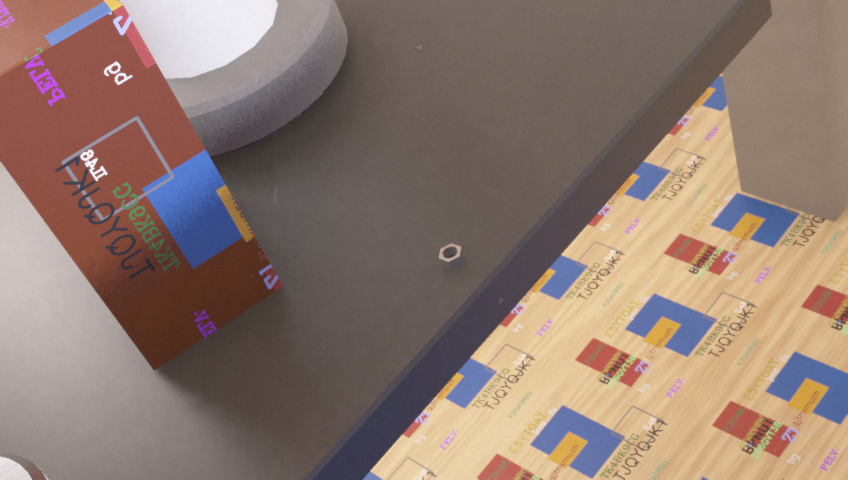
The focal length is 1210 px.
Give me the range from the camera to the nut at 451,251. Give it in cm. Round it.
=> 53 centimeters.
Could you estimate how much farther point 246,90 is from the camera than point 229,223? Give it in cm. Round it.
=> 9 centimeters.
Depth to point 425,422, please. Give it in cm. Round it.
=> 139 centimeters.
Does the gap between the lens and point 778,465 exceed 190 centimeters? Reply YES or NO.
=> NO.
I want to know how far point 11,193 is from the camera. Give it in cm. Round it.
=> 67 centimeters.
Find the depth of point 361,144. Give it in cm. Round it.
=> 61 centimeters.
What distance separates point 202,135 from the camera? Give it in cm. Round it.
=> 62 centimeters.
